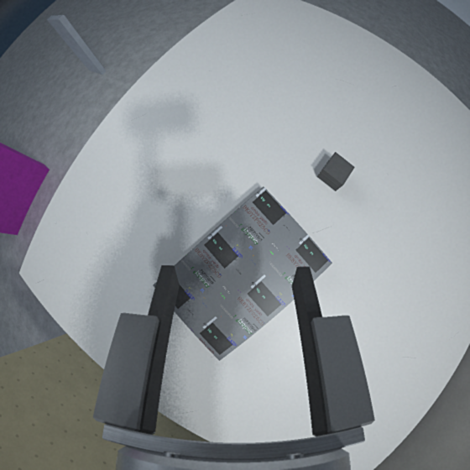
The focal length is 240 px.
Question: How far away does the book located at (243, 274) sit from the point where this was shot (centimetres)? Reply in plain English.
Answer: It's about 25.9 centimeters away.

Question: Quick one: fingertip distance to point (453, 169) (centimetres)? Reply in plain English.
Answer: Approximately 42.6 centimeters.

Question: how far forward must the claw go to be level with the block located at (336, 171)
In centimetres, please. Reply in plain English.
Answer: I'd say 16.6 centimeters.

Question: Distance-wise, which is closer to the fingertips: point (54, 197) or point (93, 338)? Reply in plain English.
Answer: Looks like point (93, 338).

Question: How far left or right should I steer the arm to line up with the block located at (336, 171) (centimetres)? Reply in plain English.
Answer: About 11.7 centimeters to the right, I think.

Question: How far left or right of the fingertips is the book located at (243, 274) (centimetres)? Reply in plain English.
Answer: Maybe 0.8 centimeters to the right.

